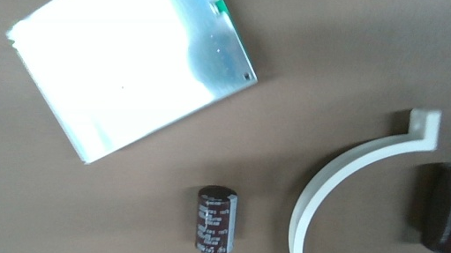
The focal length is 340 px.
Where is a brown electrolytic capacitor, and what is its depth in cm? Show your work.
Location: (216, 219)
Edges: (197, 219), (235, 221)
Apparent span = sqrt((235 - 197)**2 + (221 - 219)**2) = 38 px
Actual span ~ 2.8 cm
Distance from the camera = focal length * actual span / apparent span = 340 * 2.8 / 38 = 25.1 cm
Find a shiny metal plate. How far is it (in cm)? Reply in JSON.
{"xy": [128, 51], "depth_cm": 21.2}
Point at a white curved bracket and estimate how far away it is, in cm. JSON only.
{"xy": [304, 212], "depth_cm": 24.4}
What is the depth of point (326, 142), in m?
0.25
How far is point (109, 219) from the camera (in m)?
0.29
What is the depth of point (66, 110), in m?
0.23
